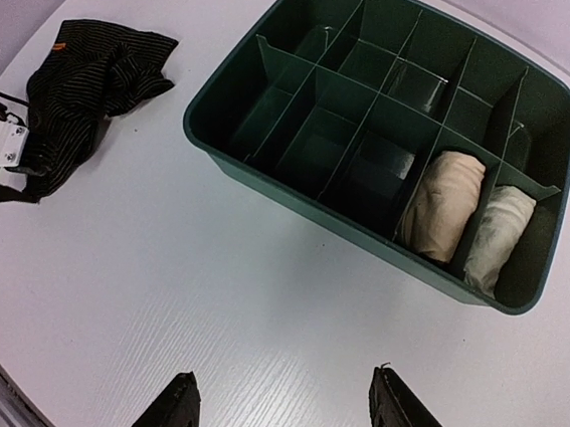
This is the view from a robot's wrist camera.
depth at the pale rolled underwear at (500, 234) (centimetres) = 24.9
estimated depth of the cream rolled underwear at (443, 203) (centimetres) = 25.7
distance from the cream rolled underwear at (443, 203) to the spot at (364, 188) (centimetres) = 8.1
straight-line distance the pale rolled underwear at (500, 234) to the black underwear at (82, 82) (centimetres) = 43.5
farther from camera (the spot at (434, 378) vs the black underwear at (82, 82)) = black underwear at (82, 82)
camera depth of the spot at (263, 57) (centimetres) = 30.9
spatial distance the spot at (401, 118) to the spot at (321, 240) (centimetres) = 13.0
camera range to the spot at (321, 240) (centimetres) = 30.9
